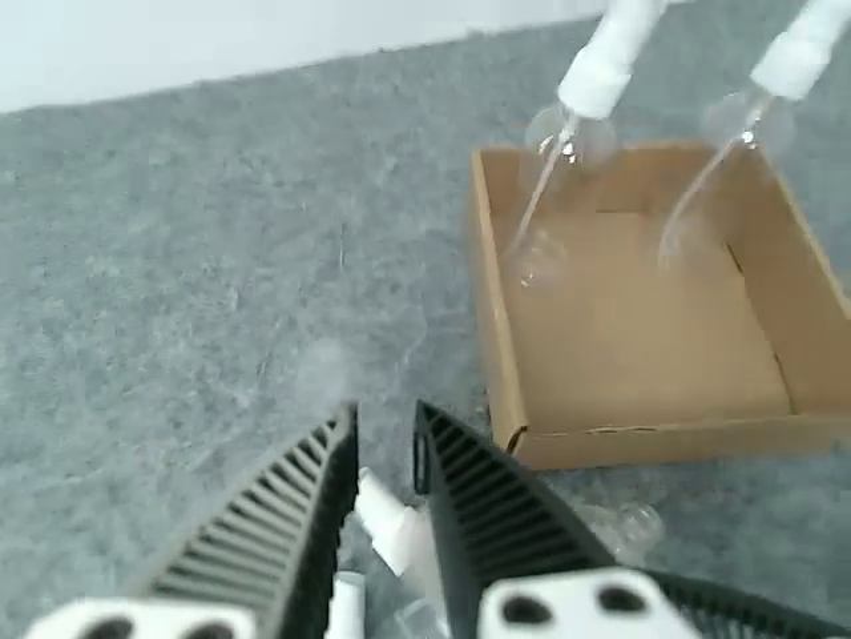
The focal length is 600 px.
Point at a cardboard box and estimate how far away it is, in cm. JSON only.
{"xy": [499, 318], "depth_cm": 25.4}
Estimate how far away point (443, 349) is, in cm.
30.5
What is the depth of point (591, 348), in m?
0.304
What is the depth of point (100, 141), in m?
0.379
